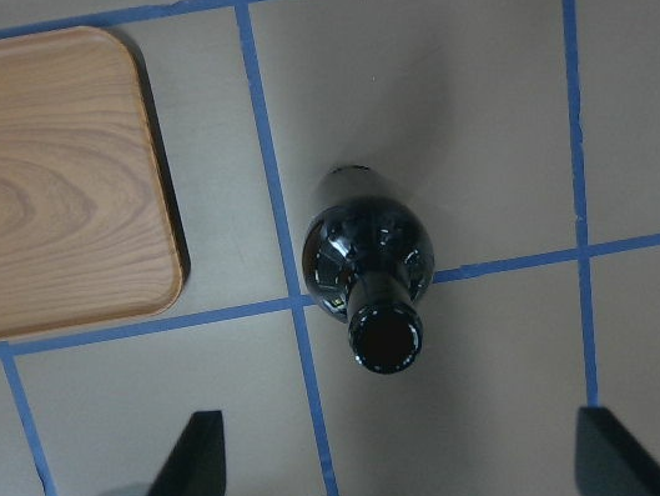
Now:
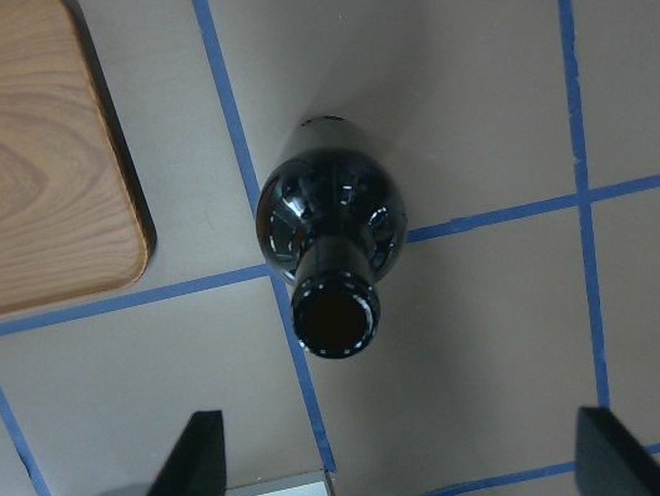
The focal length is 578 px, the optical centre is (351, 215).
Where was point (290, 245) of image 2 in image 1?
[336, 279]
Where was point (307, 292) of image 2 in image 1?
[364, 318]
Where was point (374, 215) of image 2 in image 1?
[409, 256]
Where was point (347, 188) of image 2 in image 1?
[384, 231]
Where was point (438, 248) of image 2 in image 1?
[449, 291]
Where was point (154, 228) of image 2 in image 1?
[189, 258]
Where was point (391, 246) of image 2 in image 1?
[419, 286]
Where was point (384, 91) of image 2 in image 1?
[408, 146]
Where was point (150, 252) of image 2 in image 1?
[183, 281]
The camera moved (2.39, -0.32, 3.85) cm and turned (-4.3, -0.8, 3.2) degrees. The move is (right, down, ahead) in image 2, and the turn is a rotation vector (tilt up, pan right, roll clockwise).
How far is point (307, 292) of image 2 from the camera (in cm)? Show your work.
In image 1: (364, 318)
Lens distortion: small
Without the rotation = (364, 318) rotated by (4.3, 0.8, -3.2) degrees = (376, 273)
Shift in x = 376 - 307 = 69 px
Pixels from centre = 376 - 351 = 25 px
Depth = (focal length · move right - pixels from centre · move ahead) / shift = (578 · 2.39 - 25 · 3.85) / 69 = (1381.42 - 96.25) / 69 = 1285.17 / 69 = 18.6 cm
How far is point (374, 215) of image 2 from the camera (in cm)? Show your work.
In image 1: (409, 256)
Lens distortion: small
Without the rotation = (409, 256) rotated by (4.3, 0.8, -3.2) degrees = (418, 209)
Shift in x = 418 - 374 = 44 px
Pixels from centre = 418 - 351 = 67 px
Depth = (focal length · move right - pixels from centre · move ahead) / shift = (578 · 2.39 - 67 · 3.85) / 44 = (1381.42 - 257.95) / 44 = 1123.47 / 44 = 25.5 cm
